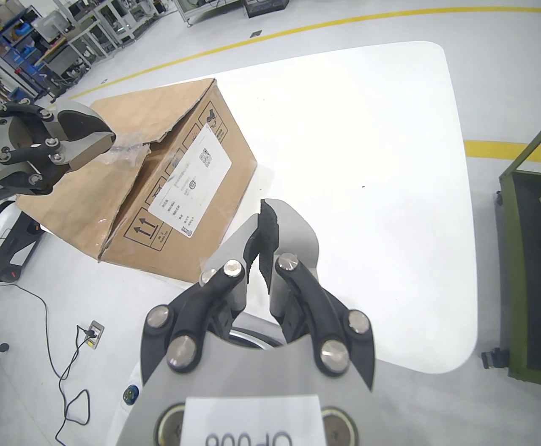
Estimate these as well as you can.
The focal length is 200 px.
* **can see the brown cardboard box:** True.
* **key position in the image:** Not in the image.
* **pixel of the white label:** (190, 178)
